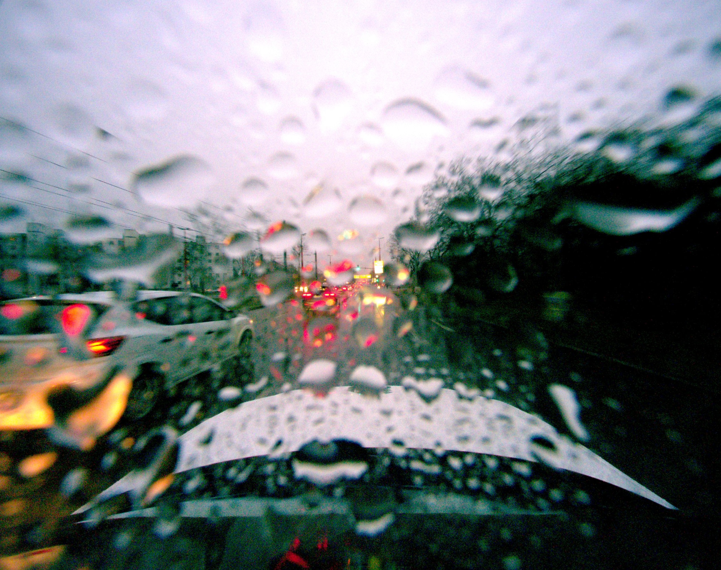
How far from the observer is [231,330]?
4924 mm

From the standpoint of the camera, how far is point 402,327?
6426 cm

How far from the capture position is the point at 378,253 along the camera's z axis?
65.1 metres

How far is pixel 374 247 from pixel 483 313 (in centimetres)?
5384

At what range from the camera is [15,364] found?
6.64 ft

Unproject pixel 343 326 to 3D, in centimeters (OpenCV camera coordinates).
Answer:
(-113, 214, 1371)

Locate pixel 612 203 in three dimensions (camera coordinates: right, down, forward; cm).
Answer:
(1083, -346, 1183)

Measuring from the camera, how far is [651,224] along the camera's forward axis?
9.94 m

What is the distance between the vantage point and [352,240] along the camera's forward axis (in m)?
64.7

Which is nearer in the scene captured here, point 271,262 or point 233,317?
point 233,317

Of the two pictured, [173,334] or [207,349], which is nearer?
[173,334]

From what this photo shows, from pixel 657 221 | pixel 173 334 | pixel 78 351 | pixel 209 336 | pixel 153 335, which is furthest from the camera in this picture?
pixel 657 221

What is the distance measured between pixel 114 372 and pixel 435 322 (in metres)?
9.77

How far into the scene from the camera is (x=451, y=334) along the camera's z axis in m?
8.30

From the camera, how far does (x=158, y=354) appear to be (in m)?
3.25

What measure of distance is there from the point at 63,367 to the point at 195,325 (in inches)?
69.1

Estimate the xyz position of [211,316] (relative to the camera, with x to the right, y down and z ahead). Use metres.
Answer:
(-2.58, 0.54, 4.52)

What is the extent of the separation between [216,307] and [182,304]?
21.0 inches

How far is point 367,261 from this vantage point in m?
65.4

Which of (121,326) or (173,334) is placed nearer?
(121,326)

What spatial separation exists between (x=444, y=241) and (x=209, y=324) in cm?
2183

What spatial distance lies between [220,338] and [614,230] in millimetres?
14854

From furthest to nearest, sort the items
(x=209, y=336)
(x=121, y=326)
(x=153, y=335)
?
(x=209, y=336) > (x=153, y=335) > (x=121, y=326)
